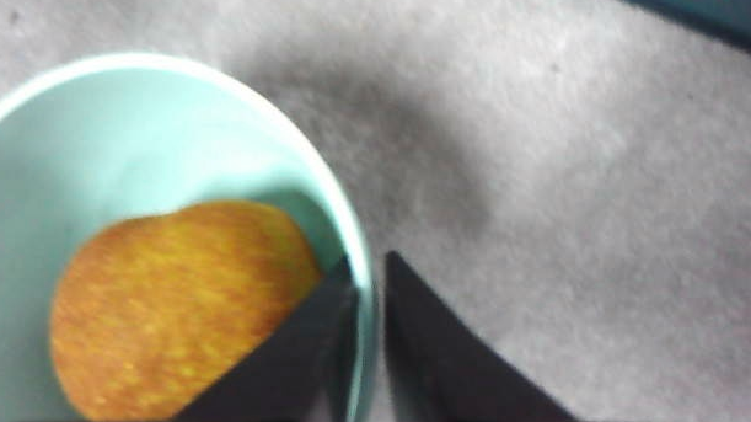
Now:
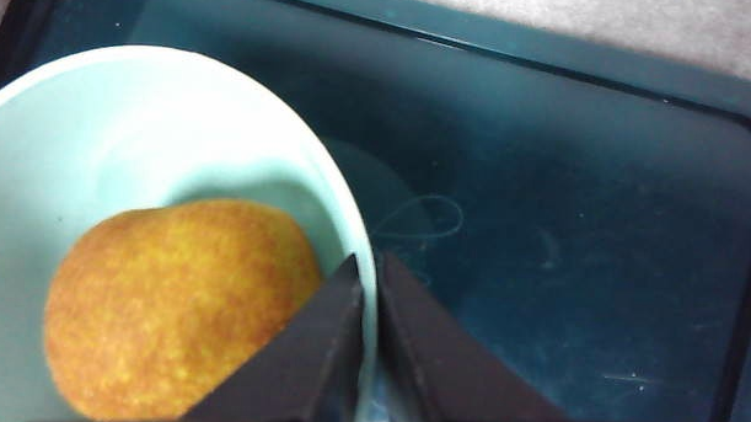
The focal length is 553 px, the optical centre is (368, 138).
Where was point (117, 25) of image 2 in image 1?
out of view
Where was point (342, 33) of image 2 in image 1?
out of view
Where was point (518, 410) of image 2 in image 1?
on the gripper
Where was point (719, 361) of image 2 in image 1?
out of view
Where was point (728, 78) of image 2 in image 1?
out of view
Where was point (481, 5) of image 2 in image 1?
out of view
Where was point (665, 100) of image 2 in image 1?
out of view
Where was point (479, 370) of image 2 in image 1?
on the gripper
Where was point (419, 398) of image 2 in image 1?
on the gripper
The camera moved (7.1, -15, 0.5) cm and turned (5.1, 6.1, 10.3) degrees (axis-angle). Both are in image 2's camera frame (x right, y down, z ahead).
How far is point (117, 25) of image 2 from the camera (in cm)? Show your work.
Same point in image 1: out of view, so can't triangulate
Depth by eye: about 19.9 cm
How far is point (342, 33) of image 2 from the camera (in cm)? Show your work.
Same point in image 1: out of view, so can't triangulate
Depth by eye: about 18.1 cm
